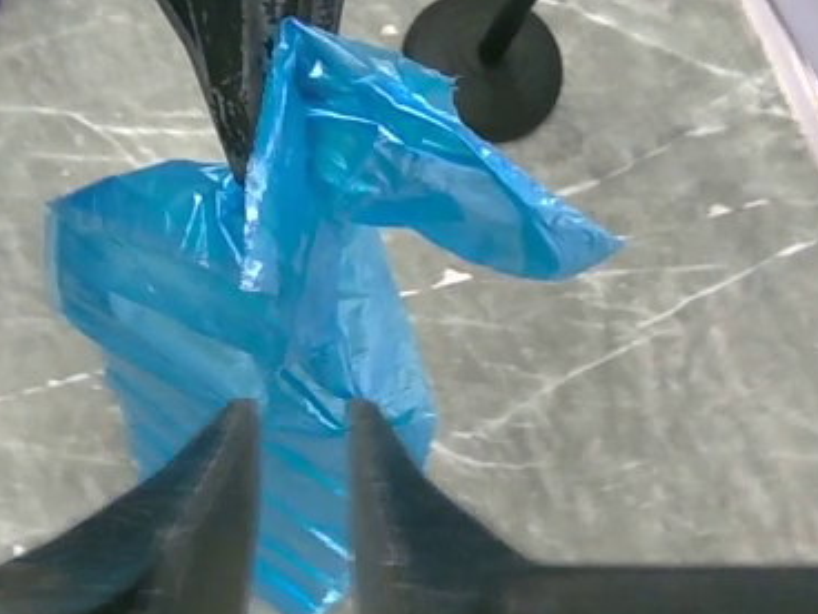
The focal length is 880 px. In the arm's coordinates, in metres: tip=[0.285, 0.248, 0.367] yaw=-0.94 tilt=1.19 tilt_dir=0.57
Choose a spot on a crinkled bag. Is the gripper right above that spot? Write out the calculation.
Crinkled bag: pixel (218, 294)
Where the gripper would land: (228, 540)
Offset right in the picture ≈ -0.015 m
Offset up in the picture ≈ 0.026 m
Picture right, in the arm's axes = (cos(yaw), sin(yaw)) = (cos(-0.94), sin(-0.94)) = (0.590, -0.808)
Picture up, in the arm's axes = (-sin(yaw), cos(yaw)) = (0.808, 0.590)
Move = offset right × picture right + offset up × picture up = -0.015 × (0.590, -0.808) + 0.026 × (0.808, 0.590) = (0.012, 0.027) m
Target = tip + move = (0.285, 0.248) + (0.012, 0.027) = (0.297, 0.275) m
Distance to move = √(0.012² + 0.027²) = 0.030 m
Lined up (within 0.02 m)? 0.030 ≥ 0.02, so no
